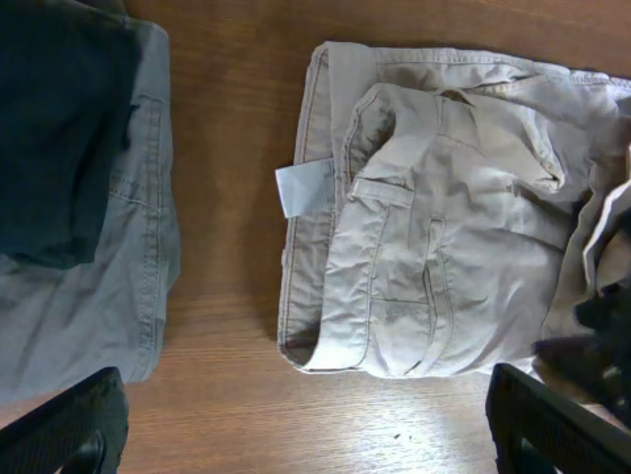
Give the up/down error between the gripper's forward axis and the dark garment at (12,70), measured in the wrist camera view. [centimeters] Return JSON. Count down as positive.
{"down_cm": -5.6}

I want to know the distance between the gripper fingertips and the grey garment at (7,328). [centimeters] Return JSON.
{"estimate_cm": 20.5}

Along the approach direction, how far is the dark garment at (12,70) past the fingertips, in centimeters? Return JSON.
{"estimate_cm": 13.9}

